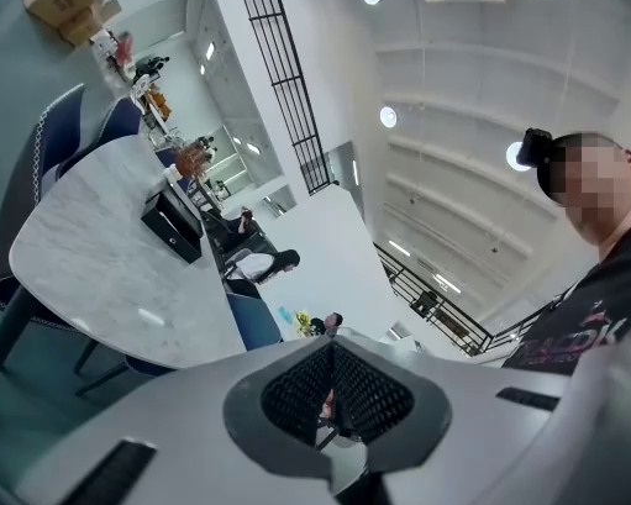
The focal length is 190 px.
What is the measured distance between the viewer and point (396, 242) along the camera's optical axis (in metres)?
7.63

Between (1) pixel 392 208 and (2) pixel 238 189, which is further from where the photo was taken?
(1) pixel 392 208

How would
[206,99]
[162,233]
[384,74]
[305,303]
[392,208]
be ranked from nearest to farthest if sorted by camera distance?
[162,233] < [305,303] < [384,74] < [206,99] < [392,208]

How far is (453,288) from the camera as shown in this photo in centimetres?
583.0

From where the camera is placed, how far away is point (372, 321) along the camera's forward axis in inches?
113.66

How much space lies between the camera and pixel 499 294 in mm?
4551

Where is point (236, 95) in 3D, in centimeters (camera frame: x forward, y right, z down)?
(347.5, -196.9, -371.3)

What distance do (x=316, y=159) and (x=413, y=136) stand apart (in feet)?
9.48

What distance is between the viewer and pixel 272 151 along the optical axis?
4.22m

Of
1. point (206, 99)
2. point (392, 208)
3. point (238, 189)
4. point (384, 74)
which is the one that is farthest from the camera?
point (392, 208)

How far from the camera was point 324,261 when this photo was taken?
11.568 ft

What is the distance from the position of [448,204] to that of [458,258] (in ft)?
6.88

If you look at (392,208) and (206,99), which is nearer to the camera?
(206,99)

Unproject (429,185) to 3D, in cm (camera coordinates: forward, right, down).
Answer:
(502.2, 354.4, -207.6)

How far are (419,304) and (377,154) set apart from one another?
4.91 meters

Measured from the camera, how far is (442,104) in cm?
307.2

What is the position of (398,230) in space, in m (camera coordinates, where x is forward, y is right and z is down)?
(7.344, 3.467, -0.917)

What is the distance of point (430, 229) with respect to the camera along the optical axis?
5.93m

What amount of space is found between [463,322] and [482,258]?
214.7 centimetres

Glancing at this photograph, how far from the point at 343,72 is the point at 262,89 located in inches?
82.68

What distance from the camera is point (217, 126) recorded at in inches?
187.88

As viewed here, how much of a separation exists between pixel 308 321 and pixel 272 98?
4395 mm

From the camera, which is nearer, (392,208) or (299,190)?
(299,190)
